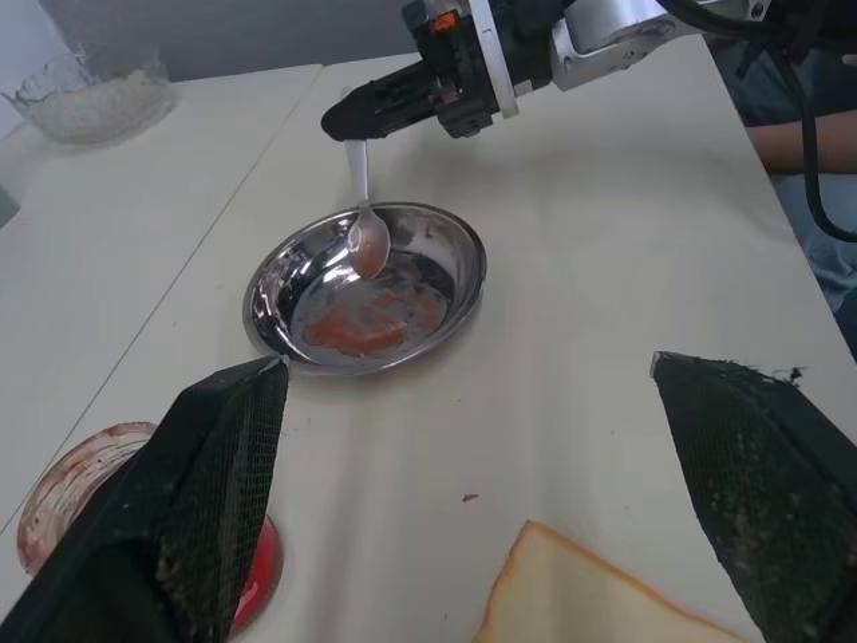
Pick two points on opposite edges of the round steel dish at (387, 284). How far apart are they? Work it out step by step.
Actual size: about 13.9 cm
Endpoints: (243, 320), (485, 260)
Size in the image = sqrt((485 - 243)^2 + (320 - 260)^2) = 249 px
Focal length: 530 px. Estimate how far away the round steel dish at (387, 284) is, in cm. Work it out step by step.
Distance from the camera = focal length * actual size / size in the image = 530 * 13.9 / 249 = 29.6 cm
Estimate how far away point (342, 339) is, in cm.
30.2
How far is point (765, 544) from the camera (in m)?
0.07
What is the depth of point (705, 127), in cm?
38.4
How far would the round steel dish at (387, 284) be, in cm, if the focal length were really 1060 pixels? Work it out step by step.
Distance from the camera = focal length * actual size / size in the image = 1060 * 13.9 / 249 = 59.2 cm
